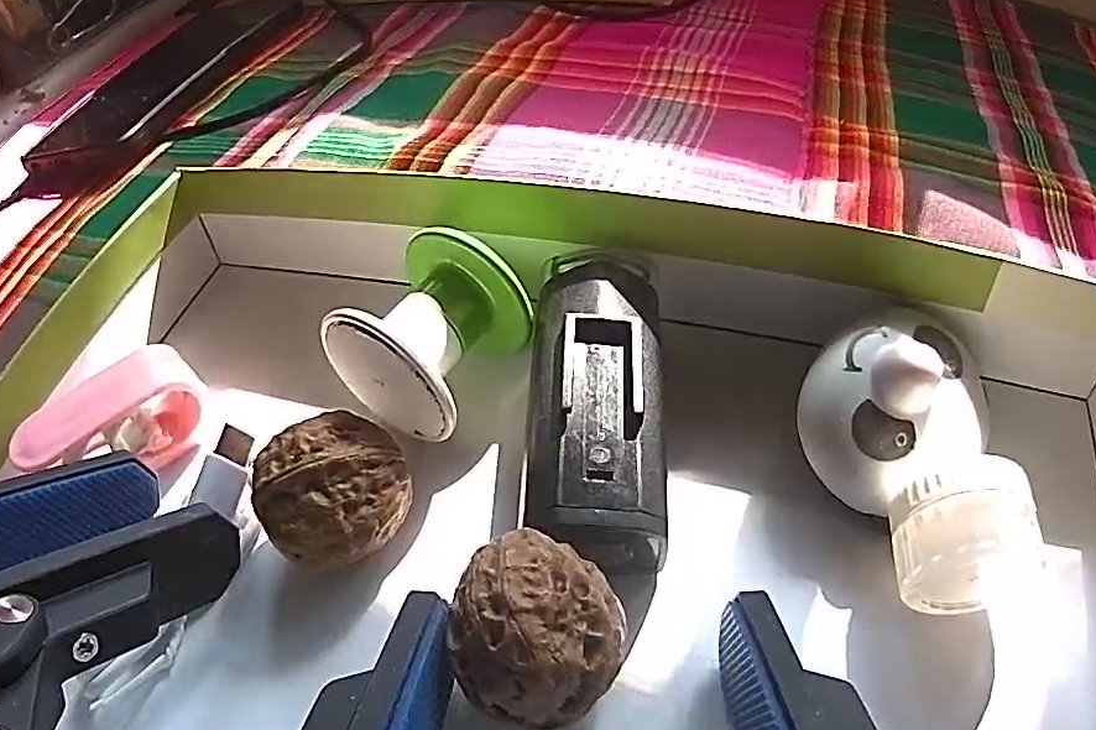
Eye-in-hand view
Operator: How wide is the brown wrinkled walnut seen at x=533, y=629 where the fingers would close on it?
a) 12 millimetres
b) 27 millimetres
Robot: b)
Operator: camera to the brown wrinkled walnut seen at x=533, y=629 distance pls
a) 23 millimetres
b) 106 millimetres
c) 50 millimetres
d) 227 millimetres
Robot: b)
